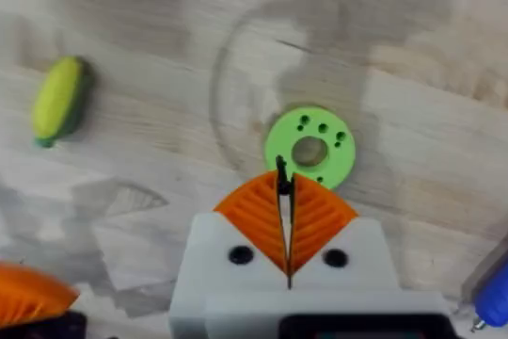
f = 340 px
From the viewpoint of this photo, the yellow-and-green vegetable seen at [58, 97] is 0.313 m away.
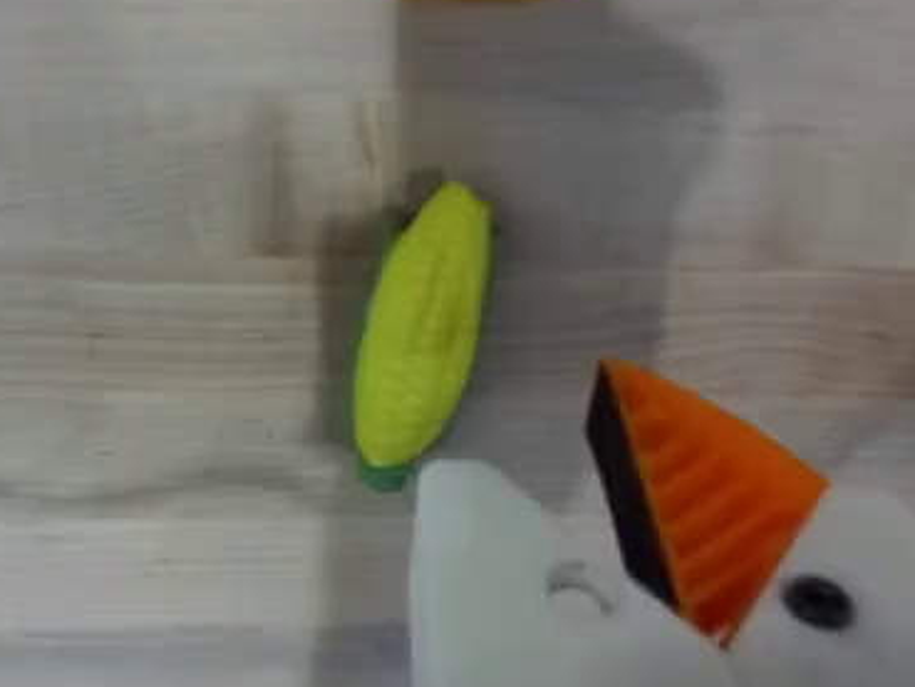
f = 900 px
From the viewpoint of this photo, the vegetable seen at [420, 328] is 0.258 m away.
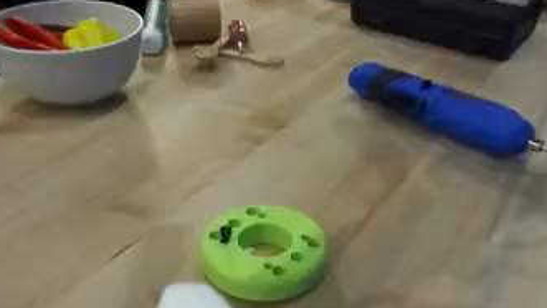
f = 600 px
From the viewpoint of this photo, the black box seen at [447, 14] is 0.771 m away.
